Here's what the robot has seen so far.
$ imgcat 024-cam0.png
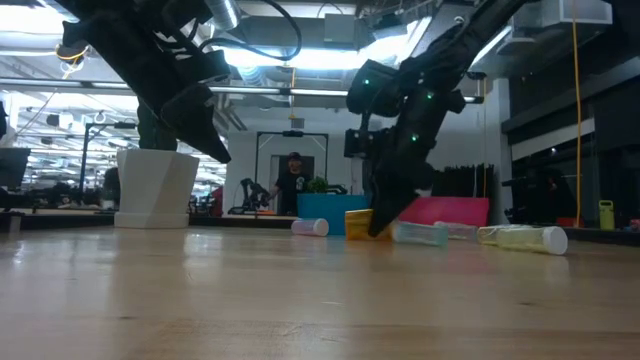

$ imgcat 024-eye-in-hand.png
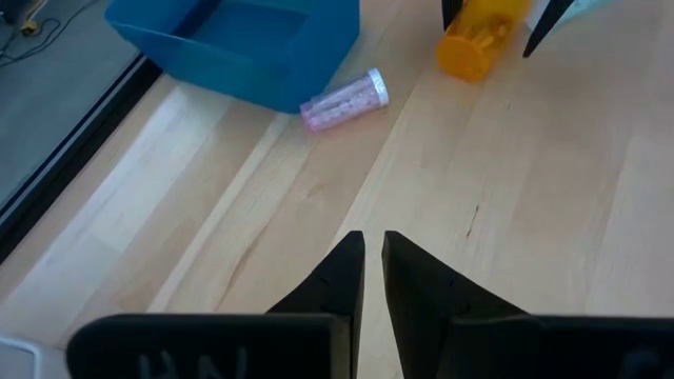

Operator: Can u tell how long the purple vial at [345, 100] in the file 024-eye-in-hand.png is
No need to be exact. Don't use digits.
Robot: Six centimetres
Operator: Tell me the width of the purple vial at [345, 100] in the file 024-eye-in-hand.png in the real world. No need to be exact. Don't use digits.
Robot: Two centimetres
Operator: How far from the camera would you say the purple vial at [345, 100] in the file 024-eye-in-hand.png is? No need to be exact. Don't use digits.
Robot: Twenty-five centimetres
